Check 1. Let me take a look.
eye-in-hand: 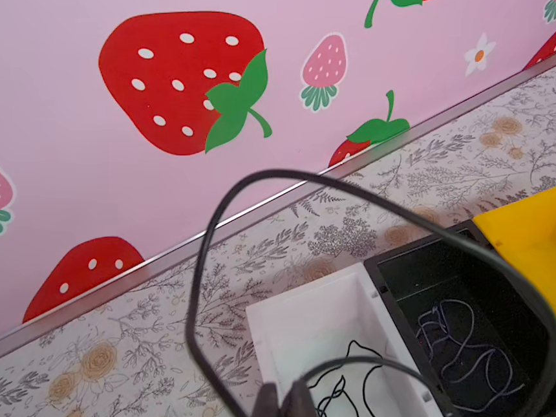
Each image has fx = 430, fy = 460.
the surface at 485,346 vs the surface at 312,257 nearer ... surface at 485,346
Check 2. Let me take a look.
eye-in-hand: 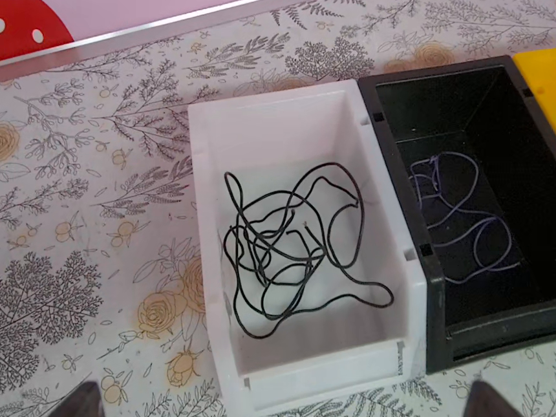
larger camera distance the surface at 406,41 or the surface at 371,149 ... surface at 406,41
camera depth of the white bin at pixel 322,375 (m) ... 0.258
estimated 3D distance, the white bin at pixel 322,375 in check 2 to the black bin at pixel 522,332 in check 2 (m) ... 0.126
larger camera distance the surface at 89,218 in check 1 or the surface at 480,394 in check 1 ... surface at 89,218 in check 1
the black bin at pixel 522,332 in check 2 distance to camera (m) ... 0.272
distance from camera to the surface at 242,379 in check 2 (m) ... 0.253
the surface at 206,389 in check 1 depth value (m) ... 0.461
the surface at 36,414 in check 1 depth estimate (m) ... 0.478
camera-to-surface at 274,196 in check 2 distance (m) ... 0.344
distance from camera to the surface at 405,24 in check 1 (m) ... 0.537
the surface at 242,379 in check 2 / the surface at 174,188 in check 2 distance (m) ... 0.155
